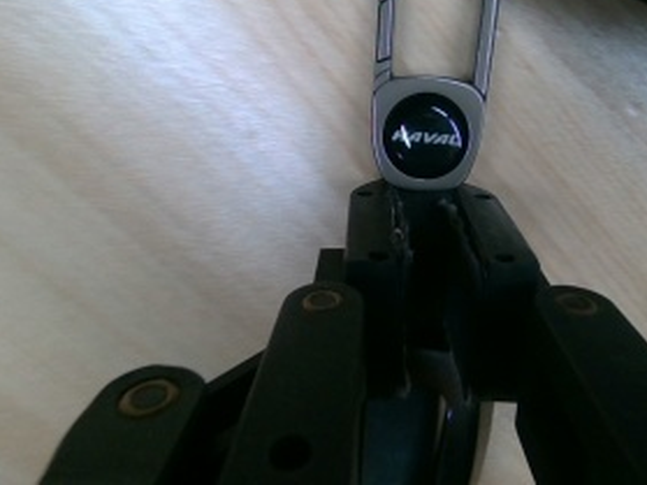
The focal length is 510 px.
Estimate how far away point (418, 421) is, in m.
0.090
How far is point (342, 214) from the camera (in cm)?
10.9
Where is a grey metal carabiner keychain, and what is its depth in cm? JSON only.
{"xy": [427, 107], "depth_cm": 8.0}
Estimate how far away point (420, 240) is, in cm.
8.8
